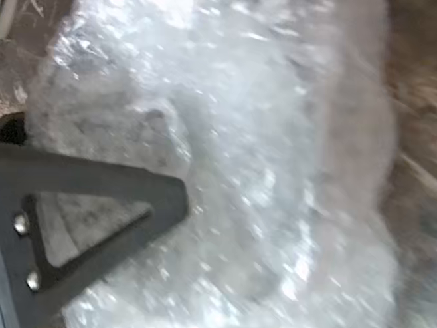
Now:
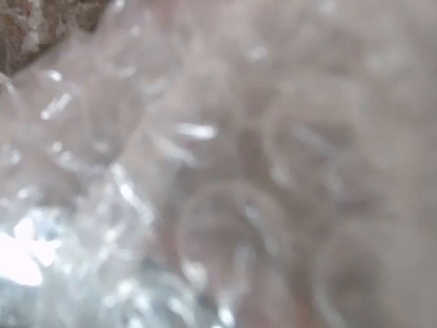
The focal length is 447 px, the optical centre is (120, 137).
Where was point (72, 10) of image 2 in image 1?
out of view
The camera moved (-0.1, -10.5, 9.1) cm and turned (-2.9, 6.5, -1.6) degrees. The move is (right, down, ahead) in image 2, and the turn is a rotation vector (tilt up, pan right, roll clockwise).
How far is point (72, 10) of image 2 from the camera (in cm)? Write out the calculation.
Match in image 1: out of view, so can't triangulate
Estimated depth ≈ 13.0 cm
